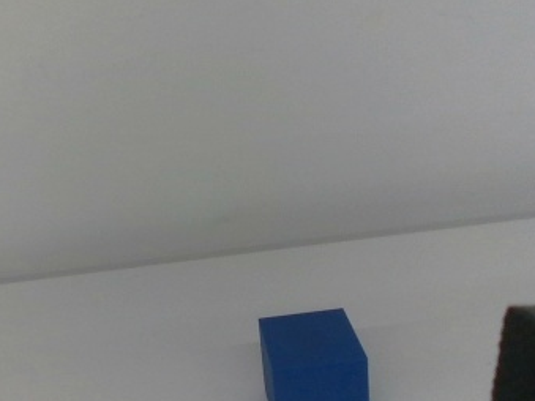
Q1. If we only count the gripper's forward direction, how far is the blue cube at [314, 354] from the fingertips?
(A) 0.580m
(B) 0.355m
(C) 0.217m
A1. C

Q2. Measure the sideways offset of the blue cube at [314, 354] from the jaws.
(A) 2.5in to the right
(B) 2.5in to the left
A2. A

